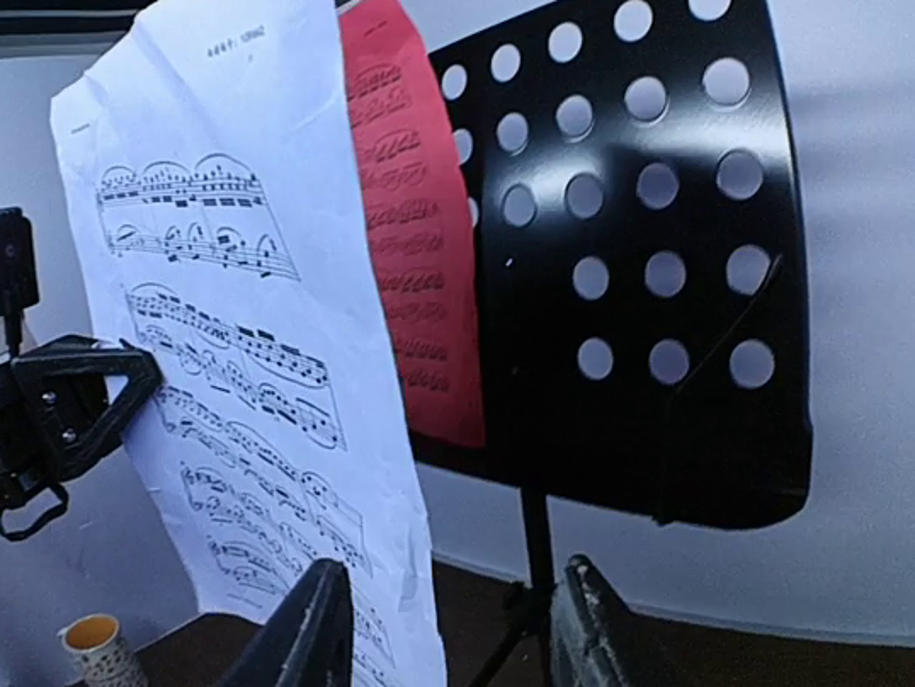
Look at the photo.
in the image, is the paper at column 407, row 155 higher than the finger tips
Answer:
Yes.
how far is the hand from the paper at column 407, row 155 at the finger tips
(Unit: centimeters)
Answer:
approx 30.4 cm
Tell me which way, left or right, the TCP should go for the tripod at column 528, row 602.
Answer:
From what I can see, right.
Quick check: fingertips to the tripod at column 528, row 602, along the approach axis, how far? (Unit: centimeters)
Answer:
I'd say 20.7 cm.
